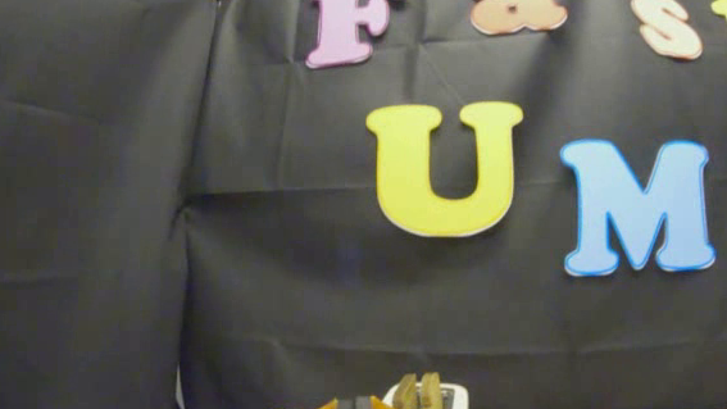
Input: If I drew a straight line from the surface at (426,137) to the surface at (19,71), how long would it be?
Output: about 968 millimetres
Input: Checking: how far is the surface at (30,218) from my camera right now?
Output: about 669 millimetres
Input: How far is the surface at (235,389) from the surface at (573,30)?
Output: about 1411 millimetres
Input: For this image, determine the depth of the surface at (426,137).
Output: about 935 millimetres
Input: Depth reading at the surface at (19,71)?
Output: about 619 millimetres
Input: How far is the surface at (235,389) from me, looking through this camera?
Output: about 999 millimetres
